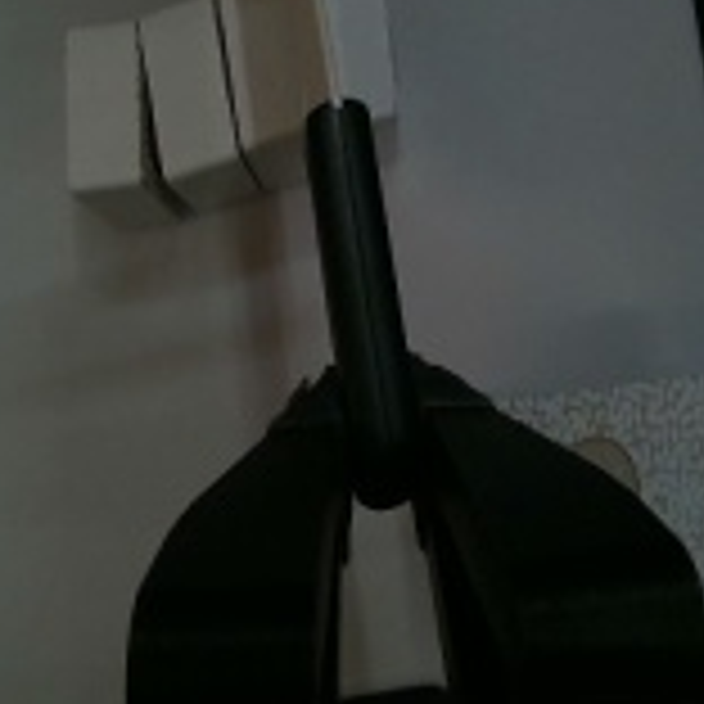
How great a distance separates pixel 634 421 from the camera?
16.4 cm

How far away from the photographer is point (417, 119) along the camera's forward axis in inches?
8.51

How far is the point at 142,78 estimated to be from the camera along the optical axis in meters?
0.184

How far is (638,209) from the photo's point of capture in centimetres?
20.8

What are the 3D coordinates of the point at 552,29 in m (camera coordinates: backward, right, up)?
(-0.216, 0.062, 0.075)

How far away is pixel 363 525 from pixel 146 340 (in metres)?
0.078

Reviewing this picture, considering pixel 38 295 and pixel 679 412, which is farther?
pixel 38 295

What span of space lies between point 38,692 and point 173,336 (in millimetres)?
87

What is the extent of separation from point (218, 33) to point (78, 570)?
0.123 m

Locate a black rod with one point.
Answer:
(345, 241)

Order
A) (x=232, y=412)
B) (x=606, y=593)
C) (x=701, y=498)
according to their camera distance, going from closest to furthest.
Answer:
(x=606, y=593)
(x=701, y=498)
(x=232, y=412)

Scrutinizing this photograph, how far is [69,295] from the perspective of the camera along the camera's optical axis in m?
0.220

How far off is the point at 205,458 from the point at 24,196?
0.088 m

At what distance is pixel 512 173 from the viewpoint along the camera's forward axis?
21.2cm

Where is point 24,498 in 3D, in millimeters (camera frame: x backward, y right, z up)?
(-214, -99, -33)

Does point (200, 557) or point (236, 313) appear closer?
point (200, 557)

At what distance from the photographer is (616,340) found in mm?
205

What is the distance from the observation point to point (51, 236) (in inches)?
8.74
